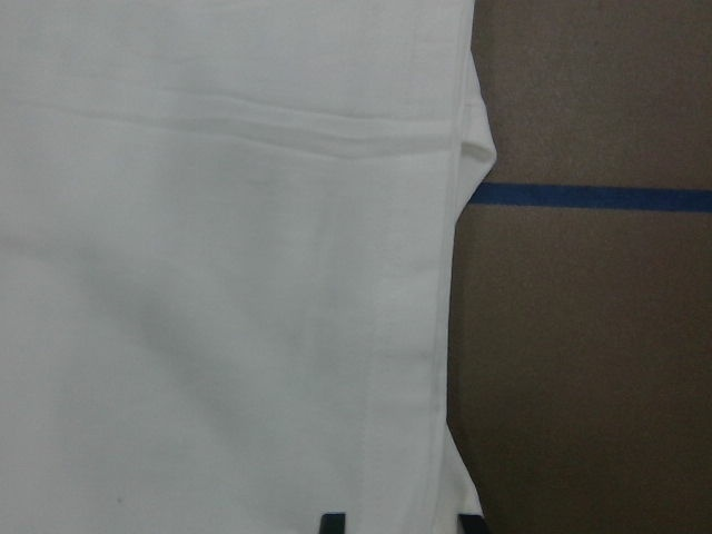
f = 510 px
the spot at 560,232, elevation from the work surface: 0.000 m
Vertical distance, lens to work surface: 0.201 m
